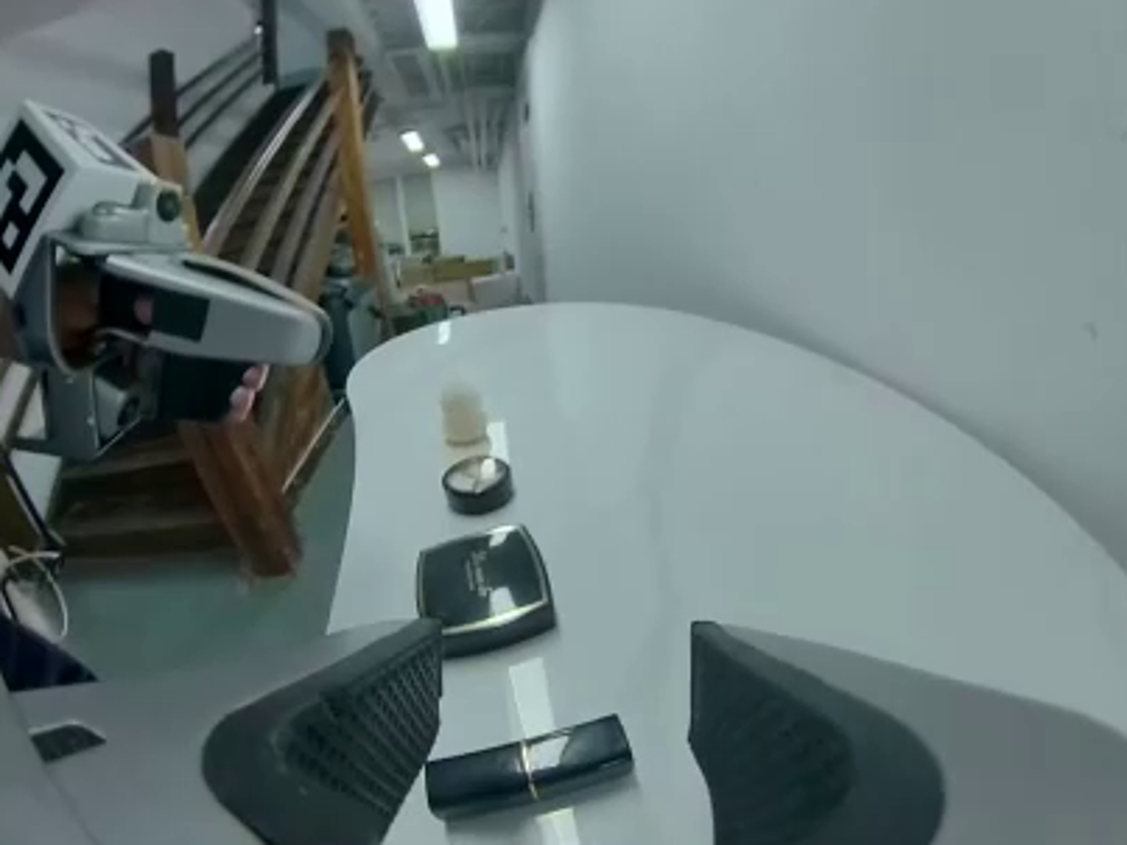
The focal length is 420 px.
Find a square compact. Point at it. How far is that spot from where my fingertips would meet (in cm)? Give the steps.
Where the fingertips would meet: pixel (543, 619), depth: about 10.7 cm
Square compact: pixel (490, 583), depth: about 20.4 cm
Ahead = object depth - fingertip depth = 20.4 - 10.7 = 9.7 cm
Right of the fingertips: about -3.3 cm
Down from the fingertips: about 2.9 cm
Total distance = sqrt(ahead^2 + right^2 + down^2) = sqrt(9.7^2 + (-3.3)^2 + 2.9^2) = 10.6 cm
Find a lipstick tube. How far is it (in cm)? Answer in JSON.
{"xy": [532, 762], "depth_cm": 12.8}
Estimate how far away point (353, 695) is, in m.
0.075
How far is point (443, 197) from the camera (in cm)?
400.2
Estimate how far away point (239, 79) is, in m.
2.705
